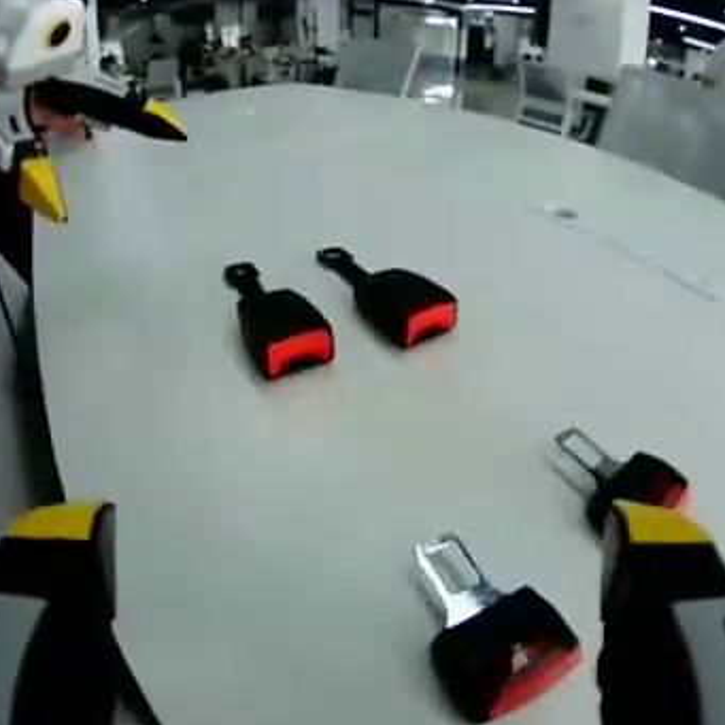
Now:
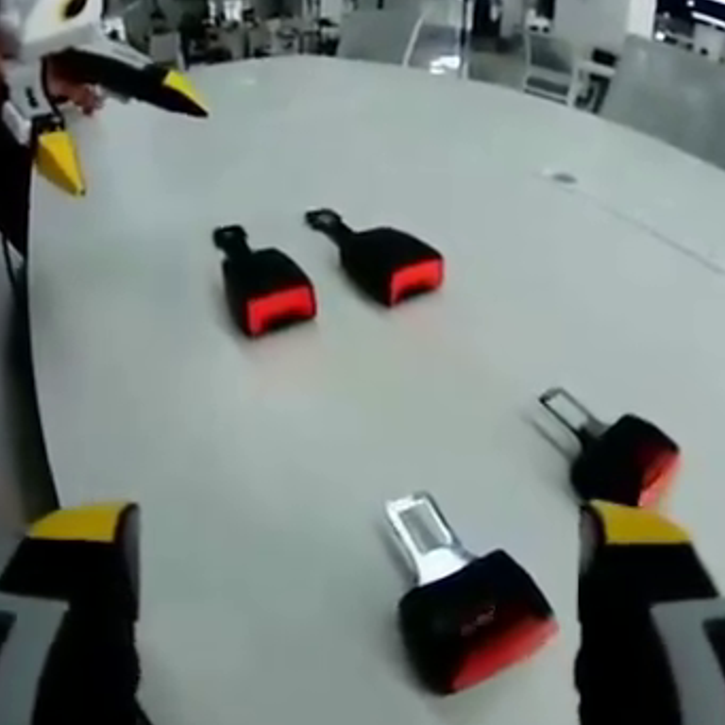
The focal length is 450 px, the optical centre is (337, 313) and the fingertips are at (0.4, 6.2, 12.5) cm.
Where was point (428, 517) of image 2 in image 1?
[456, 559]
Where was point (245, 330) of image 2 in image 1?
[264, 372]
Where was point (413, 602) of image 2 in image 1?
[444, 642]
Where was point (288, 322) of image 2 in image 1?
[306, 364]
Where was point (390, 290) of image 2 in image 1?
[406, 332]
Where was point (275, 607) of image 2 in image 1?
[308, 650]
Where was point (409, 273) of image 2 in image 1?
[424, 315]
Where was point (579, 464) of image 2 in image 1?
[594, 501]
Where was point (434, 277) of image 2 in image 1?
[449, 319]
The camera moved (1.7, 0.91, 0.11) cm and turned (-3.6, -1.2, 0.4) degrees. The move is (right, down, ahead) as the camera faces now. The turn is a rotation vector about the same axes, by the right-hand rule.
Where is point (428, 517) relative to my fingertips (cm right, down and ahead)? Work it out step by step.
Match in image 1: (456, 559)
Lens distortion: too large to triangulate
Depth by eye: about 18.4 cm
Right of the camera: about 4.1 cm
Down from the camera: about 9.1 cm
From the fingertips = (right, down, depth) - fingertips = (4.1, 9.1, 18.4) - (0.4, 6.2, 12.5) = (3.7, 2.9, 5.9) cm
Would the fingertips close on that exact spot? no
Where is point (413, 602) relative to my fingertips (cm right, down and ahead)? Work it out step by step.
Match in image 1: (444, 642)
Lens distortion: too large to triangulate
Depth by eye: about 13.6 cm
Right of the camera: about 2.7 cm
Down from the camera: about 10.4 cm
From the fingertips = (right, down, depth) - fingertips = (2.7, 10.4, 13.6) - (0.4, 6.2, 12.5) = (2.3, 4.2, 1.1) cm
Would the fingertips close on that exact spot? no
